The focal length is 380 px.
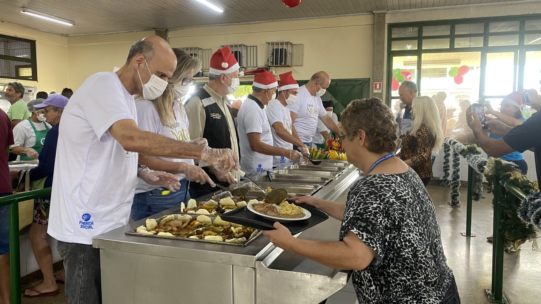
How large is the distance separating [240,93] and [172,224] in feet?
29.9

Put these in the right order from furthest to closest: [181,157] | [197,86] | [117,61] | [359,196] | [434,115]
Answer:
[117,61] → [434,115] → [197,86] → [181,157] → [359,196]

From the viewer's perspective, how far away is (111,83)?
4.87ft

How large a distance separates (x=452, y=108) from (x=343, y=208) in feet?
26.1

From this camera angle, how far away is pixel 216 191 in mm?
2352

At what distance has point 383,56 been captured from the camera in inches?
342

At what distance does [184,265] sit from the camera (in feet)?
4.29

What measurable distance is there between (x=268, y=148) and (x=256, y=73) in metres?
0.97

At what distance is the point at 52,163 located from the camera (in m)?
2.73

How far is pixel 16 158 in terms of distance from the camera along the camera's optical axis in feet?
15.4

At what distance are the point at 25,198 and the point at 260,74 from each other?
225cm

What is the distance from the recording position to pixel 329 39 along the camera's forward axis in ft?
30.3

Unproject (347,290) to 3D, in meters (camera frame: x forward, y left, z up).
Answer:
(1.69, -0.34, -0.62)

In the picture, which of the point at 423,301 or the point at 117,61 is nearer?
the point at 423,301

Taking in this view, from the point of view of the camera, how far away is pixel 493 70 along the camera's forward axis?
26.9 feet

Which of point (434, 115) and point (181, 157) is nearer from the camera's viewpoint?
point (181, 157)

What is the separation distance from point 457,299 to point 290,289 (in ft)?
2.11

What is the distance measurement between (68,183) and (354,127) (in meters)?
1.10

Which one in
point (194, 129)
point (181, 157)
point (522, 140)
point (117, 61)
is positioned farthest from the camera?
point (117, 61)

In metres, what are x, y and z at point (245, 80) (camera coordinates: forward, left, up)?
(10.05, 0.66, 1.89)

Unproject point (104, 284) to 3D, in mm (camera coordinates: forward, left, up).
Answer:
(1431, 624, -499)

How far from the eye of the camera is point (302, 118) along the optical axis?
195 inches

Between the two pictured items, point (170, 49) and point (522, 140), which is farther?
point (522, 140)
